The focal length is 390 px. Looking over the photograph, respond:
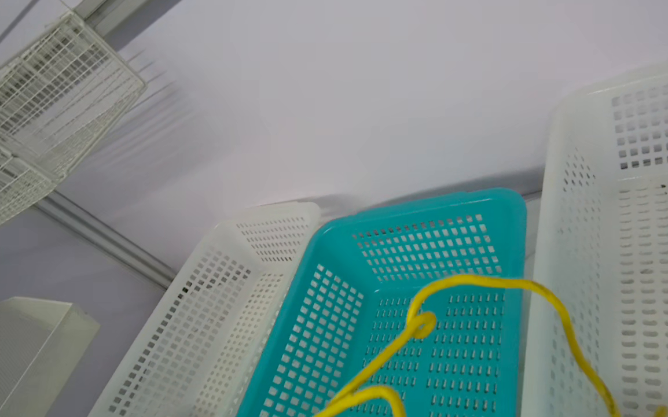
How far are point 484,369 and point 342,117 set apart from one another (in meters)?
0.31

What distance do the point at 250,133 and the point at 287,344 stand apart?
0.26m

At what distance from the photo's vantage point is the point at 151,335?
605 millimetres

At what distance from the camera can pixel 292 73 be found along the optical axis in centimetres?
45.2

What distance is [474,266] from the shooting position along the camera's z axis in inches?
16.08

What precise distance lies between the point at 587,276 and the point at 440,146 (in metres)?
0.22

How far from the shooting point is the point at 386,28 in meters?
0.38

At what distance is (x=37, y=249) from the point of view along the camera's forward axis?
2.402ft

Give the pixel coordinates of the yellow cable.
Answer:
[562, 315]

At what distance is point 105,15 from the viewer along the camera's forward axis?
17.26 inches

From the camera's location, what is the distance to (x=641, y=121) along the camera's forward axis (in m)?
0.34

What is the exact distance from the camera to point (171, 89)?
518 millimetres

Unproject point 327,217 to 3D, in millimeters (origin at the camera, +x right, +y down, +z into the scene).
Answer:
(-5, 15, 618)

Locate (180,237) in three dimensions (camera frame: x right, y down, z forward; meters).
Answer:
(-0.271, 0.053, 0.772)

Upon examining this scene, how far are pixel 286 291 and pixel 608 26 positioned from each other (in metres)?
0.41

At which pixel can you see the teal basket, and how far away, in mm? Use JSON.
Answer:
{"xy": [334, 254], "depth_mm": 486}

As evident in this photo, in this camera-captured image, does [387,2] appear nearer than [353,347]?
Yes

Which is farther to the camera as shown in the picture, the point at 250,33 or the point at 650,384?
the point at 250,33

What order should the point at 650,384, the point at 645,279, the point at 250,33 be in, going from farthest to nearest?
the point at 250,33 → the point at 645,279 → the point at 650,384
